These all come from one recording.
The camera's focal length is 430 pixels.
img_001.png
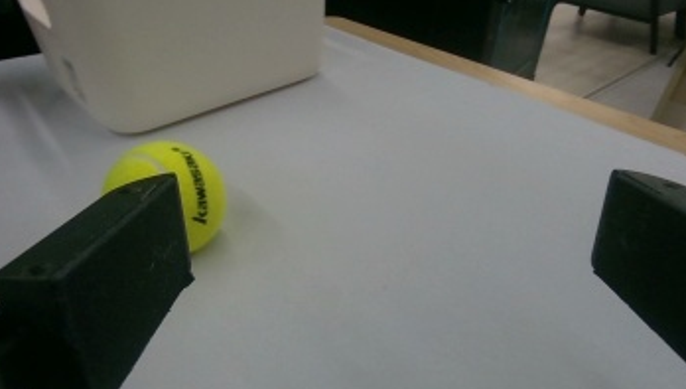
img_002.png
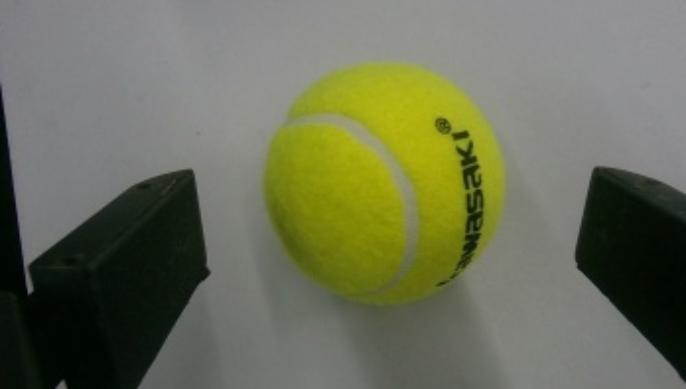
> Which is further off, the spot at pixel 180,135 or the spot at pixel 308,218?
the spot at pixel 180,135
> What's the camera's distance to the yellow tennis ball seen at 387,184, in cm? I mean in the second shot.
9.4cm
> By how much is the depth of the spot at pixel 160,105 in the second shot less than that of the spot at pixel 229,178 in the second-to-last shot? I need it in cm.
15.8cm
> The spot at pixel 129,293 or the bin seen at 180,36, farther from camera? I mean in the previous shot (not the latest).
the bin seen at 180,36
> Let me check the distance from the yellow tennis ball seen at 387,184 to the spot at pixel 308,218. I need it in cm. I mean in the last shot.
2.1cm
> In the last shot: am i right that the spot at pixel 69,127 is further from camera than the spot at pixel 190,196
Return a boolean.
true
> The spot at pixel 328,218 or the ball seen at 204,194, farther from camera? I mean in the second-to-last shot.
the spot at pixel 328,218
